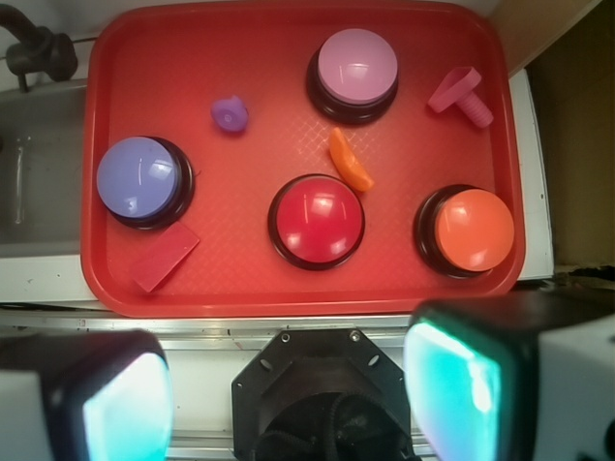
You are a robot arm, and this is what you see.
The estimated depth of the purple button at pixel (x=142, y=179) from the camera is 26 cm.
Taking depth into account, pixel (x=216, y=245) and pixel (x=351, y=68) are 20 cm apart.
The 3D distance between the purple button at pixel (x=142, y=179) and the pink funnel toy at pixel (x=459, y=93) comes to 29 cm.
